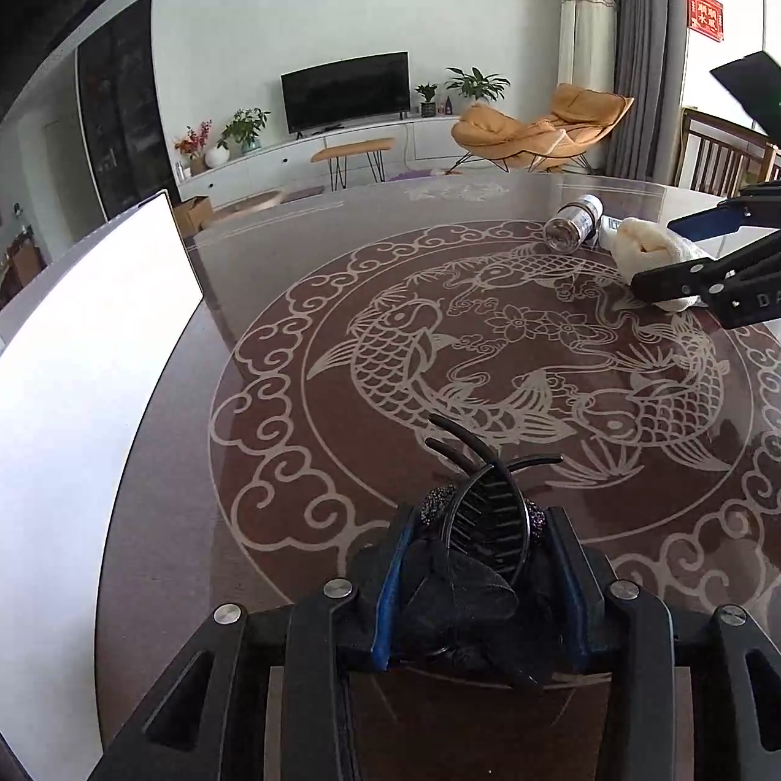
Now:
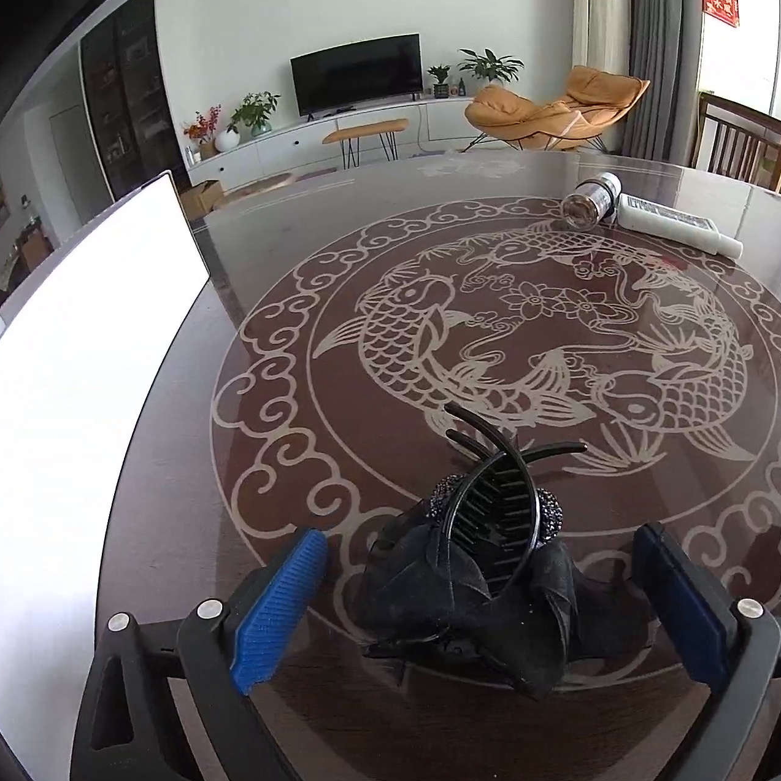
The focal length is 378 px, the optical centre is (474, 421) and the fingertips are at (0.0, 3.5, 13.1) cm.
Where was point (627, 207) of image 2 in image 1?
[608, 229]
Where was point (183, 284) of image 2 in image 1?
[180, 303]
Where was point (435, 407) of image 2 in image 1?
[424, 426]
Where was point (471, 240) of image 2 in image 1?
[457, 264]
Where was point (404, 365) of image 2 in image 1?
[394, 387]
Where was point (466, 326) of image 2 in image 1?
[453, 348]
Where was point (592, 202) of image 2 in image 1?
[573, 226]
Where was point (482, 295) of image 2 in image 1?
[468, 318]
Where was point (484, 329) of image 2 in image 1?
[470, 351]
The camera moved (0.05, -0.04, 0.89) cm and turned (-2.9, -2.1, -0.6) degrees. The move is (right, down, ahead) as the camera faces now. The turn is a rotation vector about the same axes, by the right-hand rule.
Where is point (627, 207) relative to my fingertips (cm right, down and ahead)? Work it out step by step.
In image 1: (608, 229)
Lens distortion: too large to triangulate
Depth by eye ≈ 23.7 cm
Right of the camera ≈ 11.7 cm
Down from the camera ≈ -16.3 cm
Offset = (right, down, depth) - fingertips = (11.7, -16.3, 23.7) - (0.0, 3.5, 13.1) = (11.7, -19.8, 10.6) cm
Between the fingers? no
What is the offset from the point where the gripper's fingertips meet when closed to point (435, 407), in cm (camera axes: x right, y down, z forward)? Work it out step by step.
In image 1: (424, 426)
Lens distortion: small
Corrected for the turn = (424, 426) rotated by (2.9, 2.1, 0.6) degrees = (438, 406)
Disparity in x = 438 - 435 = 3 px, too small to triangulate
Depth by eye ≈ 14.7 cm
Right of the camera = (x - centre x) × depth / focal length = (435 - 474) × 14.7 / 378 = -1.5 cm
Down from the camera = (y - centre y) × depth / focal length = (407 - 421) × 14.7 / 378 = -0.5 cm
Offset = (right, down, depth) - fingertips = (-1.5, -0.5, 14.7) - (0.0, 3.5, 13.1) = (-1.5, -4.0, 1.6) cm
Between the fingers? no
